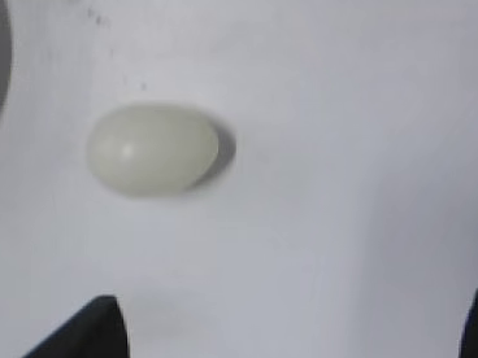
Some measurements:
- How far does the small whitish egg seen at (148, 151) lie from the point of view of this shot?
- Maybe 27.0 centimeters.
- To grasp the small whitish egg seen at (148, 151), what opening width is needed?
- It measures about 5.7 centimeters.
